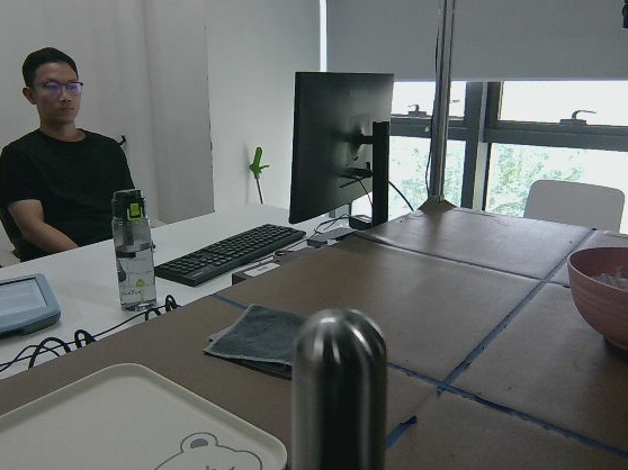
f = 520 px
Question: Could you check which is nearer to the camera, the spot at (301, 458) or the spot at (308, 195)? Return JSON.
Answer: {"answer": "spot at (301, 458)"}

Question: Could you check which is nearer to the camera, the spot at (378, 241) or the spot at (170, 463)? Return JSON.
Answer: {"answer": "spot at (170, 463)"}

Question: Could you check which is nearer to the camera, the spot at (304, 156) or the spot at (38, 444)? Return JSON.
Answer: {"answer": "spot at (38, 444)"}

Question: The spot at (595, 193) — depth (inches)? Return JSON.
Answer: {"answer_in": 82.5}

